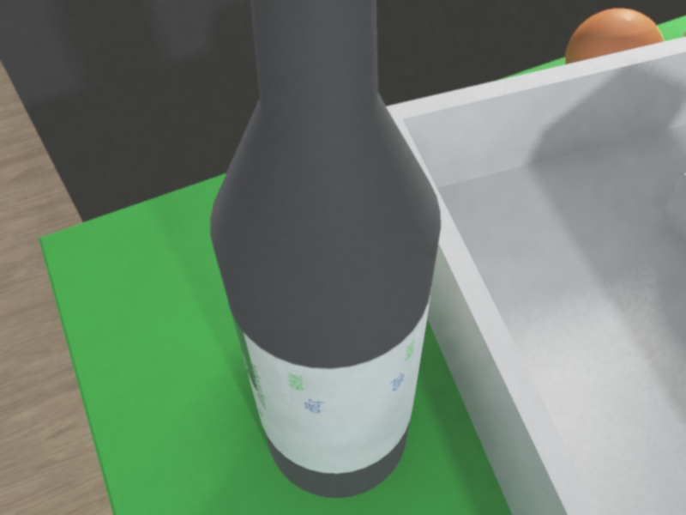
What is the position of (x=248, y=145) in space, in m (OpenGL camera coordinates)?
(-0.027, 0.031, -0.205)

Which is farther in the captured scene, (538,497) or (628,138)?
(628,138)

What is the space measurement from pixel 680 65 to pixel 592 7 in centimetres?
65.8

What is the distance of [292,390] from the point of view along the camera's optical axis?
0.27 meters

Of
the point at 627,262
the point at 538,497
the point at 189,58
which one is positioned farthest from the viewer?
the point at 189,58

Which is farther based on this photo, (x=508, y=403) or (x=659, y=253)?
(x=659, y=253)

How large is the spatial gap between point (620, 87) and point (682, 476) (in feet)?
0.77

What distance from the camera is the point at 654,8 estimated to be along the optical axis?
111.5 cm

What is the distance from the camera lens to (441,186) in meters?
0.48

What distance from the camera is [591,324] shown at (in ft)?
1.39

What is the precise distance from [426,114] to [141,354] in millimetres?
215

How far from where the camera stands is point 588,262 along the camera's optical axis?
0.45 m

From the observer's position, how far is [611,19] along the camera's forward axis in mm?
483

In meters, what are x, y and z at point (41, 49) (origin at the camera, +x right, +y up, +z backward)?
(-0.304, 0.210, -0.737)

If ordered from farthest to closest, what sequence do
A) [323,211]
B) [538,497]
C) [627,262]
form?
1. [627,262]
2. [538,497]
3. [323,211]

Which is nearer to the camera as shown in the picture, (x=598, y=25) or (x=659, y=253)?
(x=659, y=253)

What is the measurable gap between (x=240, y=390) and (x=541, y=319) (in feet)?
0.58

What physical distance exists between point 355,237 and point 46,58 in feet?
2.14

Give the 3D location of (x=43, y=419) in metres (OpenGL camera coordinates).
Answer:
(-0.501, -0.270, -1.220)

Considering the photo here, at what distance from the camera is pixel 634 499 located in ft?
1.20

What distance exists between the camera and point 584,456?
1.245 feet

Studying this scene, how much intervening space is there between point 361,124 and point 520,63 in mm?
961

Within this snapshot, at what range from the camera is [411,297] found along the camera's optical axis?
0.762 feet
